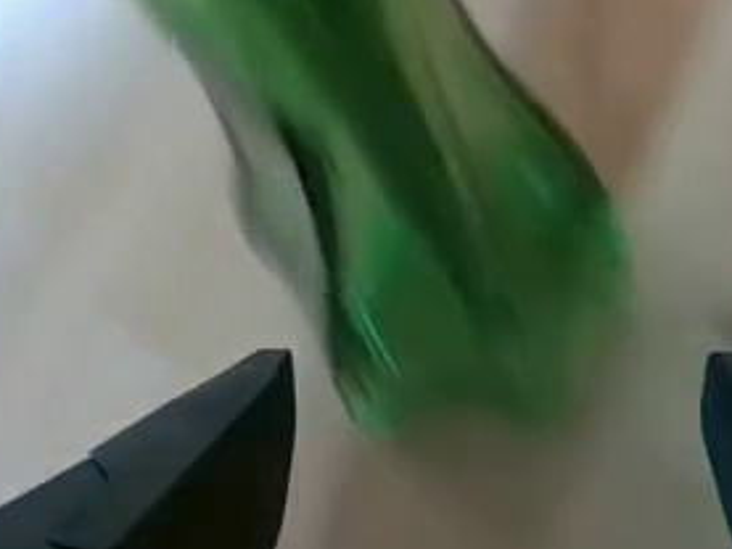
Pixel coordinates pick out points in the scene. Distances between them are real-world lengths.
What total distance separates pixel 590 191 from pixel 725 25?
50mm

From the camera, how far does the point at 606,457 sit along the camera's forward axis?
0.149m

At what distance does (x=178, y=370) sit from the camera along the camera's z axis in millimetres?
178

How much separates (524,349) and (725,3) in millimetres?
85

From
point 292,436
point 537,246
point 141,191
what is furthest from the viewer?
point 141,191

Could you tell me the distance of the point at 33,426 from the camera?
7.21 inches

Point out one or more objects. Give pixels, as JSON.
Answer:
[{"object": "vase", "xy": [439, 254]}]

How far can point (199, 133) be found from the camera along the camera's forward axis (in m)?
0.196

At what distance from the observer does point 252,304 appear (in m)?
0.178

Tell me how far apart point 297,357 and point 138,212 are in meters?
0.052

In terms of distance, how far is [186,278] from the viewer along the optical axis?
0.184 metres

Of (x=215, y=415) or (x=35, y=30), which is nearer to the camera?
(x=215, y=415)

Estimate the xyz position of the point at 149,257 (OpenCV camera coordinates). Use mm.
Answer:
(-46, -4, 189)

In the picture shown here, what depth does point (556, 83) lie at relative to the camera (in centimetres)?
17.5

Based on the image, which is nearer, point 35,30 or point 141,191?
point 141,191

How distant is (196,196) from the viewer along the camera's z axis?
0.625 feet

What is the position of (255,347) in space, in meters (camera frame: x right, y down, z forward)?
(-0.022, 0.014, 0.175)
